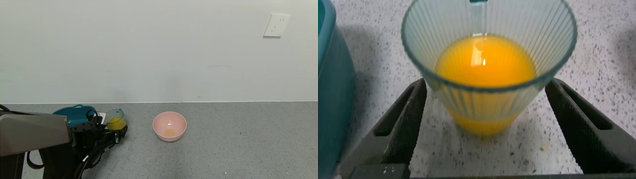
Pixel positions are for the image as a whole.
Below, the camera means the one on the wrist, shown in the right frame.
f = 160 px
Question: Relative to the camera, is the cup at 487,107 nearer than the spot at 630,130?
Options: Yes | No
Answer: Yes

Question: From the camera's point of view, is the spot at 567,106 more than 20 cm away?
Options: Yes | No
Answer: No

